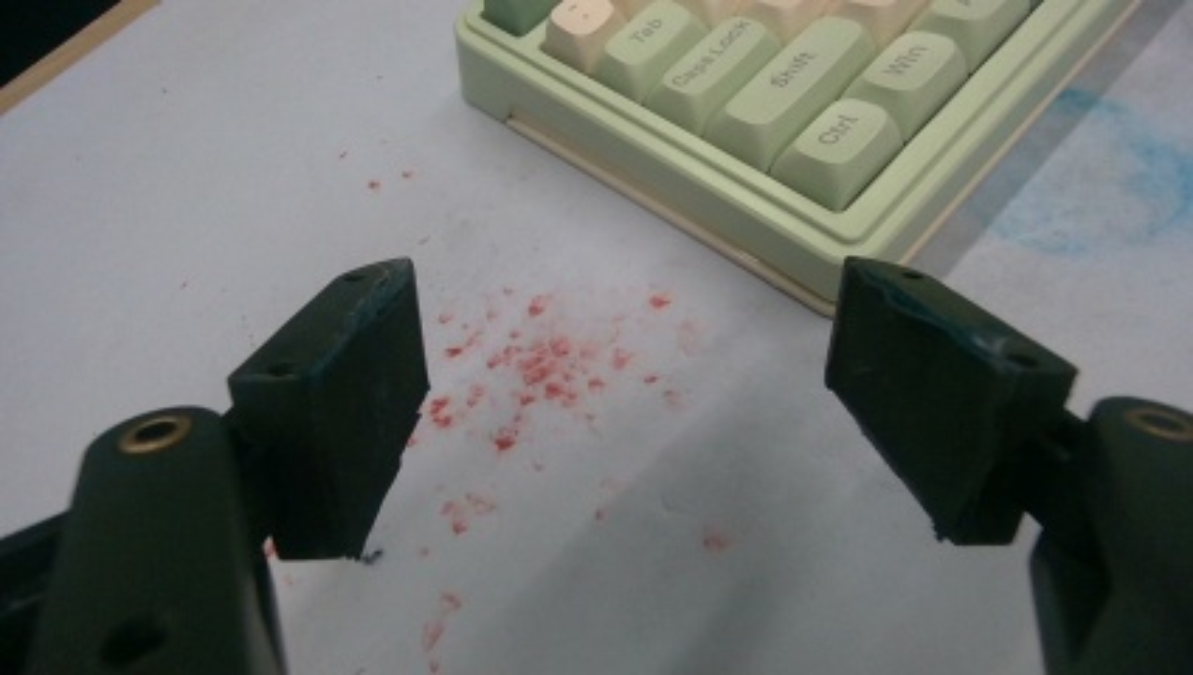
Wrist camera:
Measured across, the Ctrl key comes to 0.023 metres.
